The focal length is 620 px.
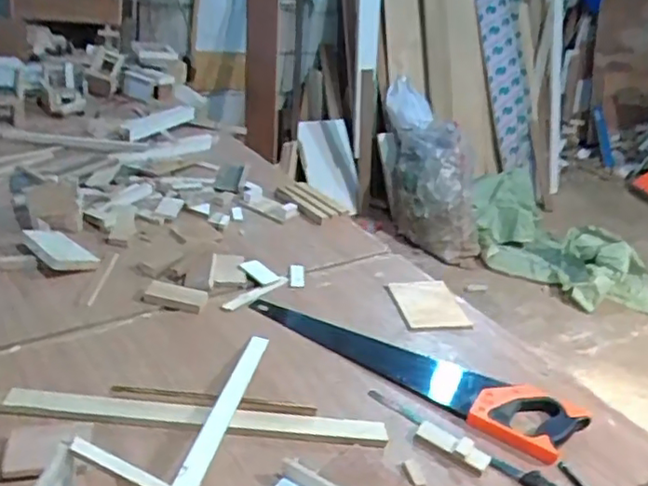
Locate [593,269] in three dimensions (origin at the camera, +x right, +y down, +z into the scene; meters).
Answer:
(1.146, 0.113, 2.630)

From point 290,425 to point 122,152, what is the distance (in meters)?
0.987

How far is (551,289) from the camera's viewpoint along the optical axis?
2.703 m

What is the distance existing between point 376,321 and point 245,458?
0.360m

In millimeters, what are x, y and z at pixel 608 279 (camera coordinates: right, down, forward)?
(1171, 151, 2545)

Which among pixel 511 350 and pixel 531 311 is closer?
pixel 511 350

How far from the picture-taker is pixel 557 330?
8.164ft

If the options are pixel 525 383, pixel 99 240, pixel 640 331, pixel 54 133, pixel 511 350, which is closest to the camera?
pixel 525 383

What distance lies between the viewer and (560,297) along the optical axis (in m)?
2.662

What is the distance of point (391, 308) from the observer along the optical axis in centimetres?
106.0

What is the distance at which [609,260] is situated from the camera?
8.729 ft

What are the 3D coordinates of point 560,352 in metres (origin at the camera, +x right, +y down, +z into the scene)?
(0.906, 0.420, 2.373)

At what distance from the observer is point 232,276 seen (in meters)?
1.078

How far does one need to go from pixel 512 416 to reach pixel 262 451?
0.355 metres

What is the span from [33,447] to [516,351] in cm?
72.1

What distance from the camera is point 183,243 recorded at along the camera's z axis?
120.4cm

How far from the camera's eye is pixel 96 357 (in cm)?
84.8

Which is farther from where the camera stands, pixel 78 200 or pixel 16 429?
pixel 78 200

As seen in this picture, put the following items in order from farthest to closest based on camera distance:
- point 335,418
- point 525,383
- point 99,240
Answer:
point 99,240 → point 525,383 → point 335,418

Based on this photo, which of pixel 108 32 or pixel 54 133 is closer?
pixel 54 133

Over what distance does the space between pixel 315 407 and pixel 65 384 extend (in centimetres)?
33.0

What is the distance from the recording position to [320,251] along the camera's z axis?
124.0cm

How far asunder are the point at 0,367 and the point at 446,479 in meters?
0.610
